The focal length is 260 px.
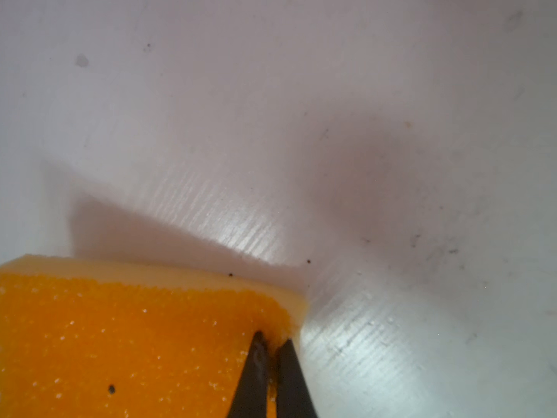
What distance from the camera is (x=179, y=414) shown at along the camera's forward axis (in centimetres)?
10.3

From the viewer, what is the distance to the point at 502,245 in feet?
0.270

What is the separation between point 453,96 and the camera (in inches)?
2.92

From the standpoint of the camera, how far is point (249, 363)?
0.077m

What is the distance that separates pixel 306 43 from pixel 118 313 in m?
0.109

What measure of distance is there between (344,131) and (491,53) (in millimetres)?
41

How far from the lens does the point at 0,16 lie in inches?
3.58

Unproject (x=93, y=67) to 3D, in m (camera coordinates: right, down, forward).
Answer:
(-0.067, -0.048, 0.090)

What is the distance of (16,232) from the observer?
117 millimetres

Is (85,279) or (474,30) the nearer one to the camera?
(474,30)

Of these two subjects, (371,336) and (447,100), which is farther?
(371,336)

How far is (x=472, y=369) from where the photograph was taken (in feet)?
0.312

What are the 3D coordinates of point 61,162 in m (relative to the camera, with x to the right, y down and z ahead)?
(-0.089, -0.018, 0.102)

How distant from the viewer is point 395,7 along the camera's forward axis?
0.233ft

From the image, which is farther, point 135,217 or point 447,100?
point 135,217

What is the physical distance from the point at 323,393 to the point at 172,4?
0.146 m
